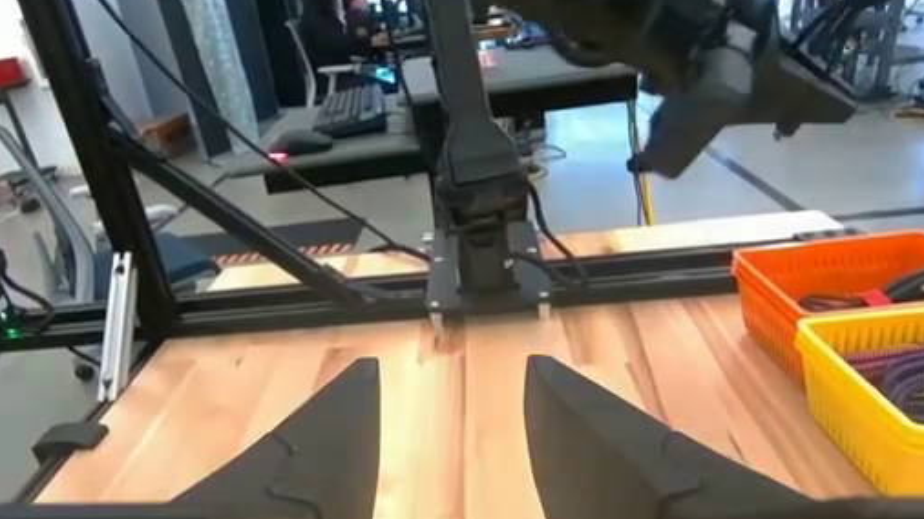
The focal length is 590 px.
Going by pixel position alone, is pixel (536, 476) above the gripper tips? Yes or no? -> No.
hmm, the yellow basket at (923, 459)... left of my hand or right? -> right
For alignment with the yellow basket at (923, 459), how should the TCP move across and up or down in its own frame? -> Right by 26.3 centimeters, down by 14.0 centimeters.
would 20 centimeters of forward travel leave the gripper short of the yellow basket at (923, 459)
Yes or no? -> No.
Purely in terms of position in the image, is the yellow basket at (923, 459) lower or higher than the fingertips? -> Lower.
